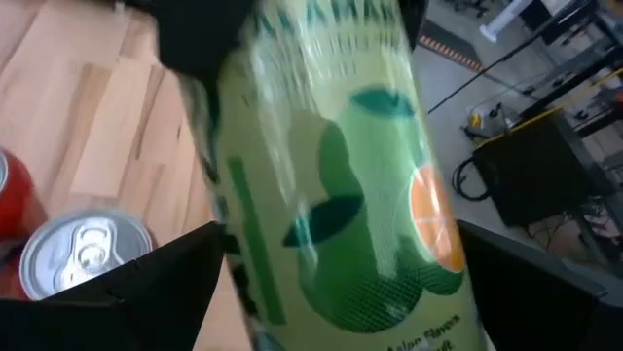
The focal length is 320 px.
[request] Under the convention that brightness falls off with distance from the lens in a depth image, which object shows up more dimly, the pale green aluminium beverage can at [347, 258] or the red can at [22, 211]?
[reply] The red can.
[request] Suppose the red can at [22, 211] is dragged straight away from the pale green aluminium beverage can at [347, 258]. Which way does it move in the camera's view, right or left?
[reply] Left.
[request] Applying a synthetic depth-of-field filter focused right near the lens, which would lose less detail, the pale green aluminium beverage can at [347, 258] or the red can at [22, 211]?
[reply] The pale green aluminium beverage can.
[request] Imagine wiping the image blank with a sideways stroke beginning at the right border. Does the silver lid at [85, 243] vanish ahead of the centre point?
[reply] No.
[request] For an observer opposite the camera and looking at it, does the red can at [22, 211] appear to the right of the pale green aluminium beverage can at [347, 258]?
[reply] Yes.
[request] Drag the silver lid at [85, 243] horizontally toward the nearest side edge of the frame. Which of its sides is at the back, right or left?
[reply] Right.
